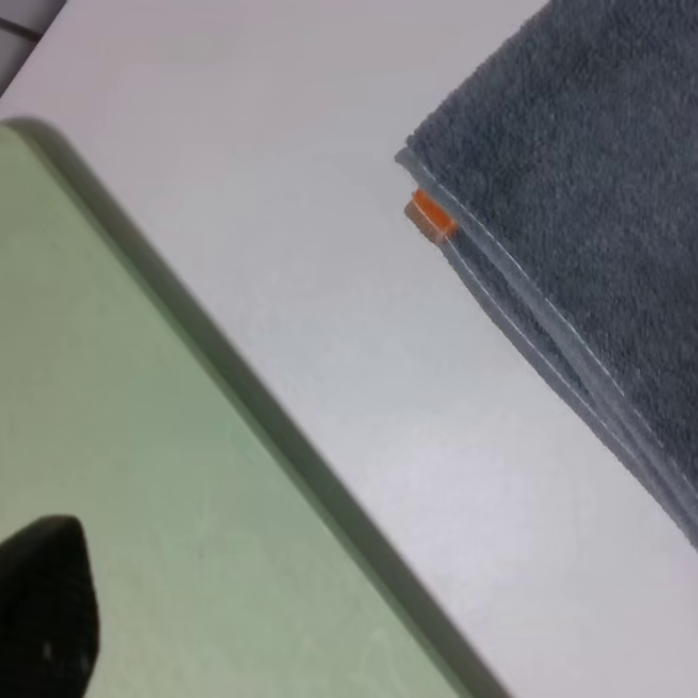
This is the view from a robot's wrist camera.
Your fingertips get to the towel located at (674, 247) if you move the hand 72 mm to the right, 3 mm up and 149 mm forward.
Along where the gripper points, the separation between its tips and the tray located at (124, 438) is 204 mm.
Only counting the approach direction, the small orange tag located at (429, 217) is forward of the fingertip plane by 186 mm.
